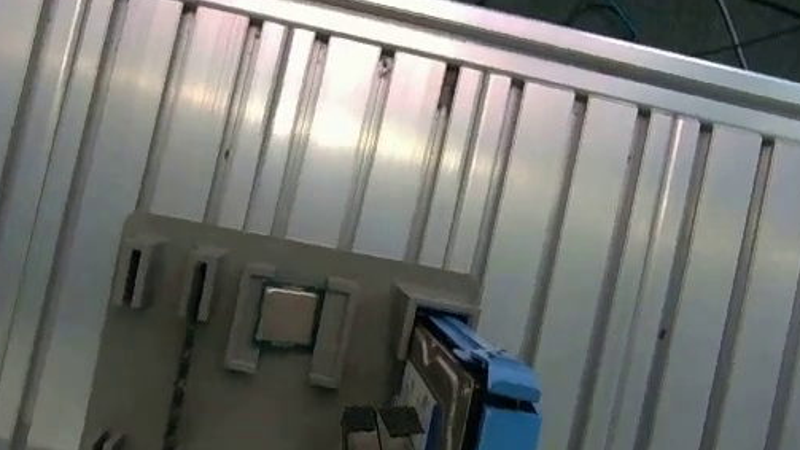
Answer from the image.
camera range to the grey holder tray: 35.5 centimeters
the small square chip - width: 3.1 centimeters
the disk vs the small square chip farther: the small square chip
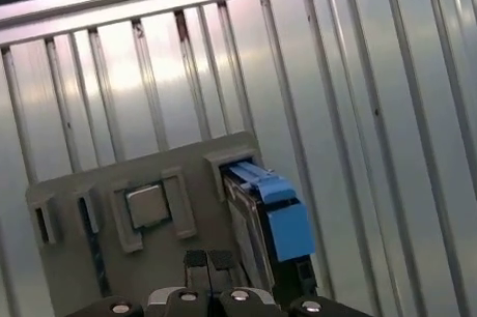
camera range to the square chip: 35.1 centimeters
the square chip - width: 3.2 centimeters
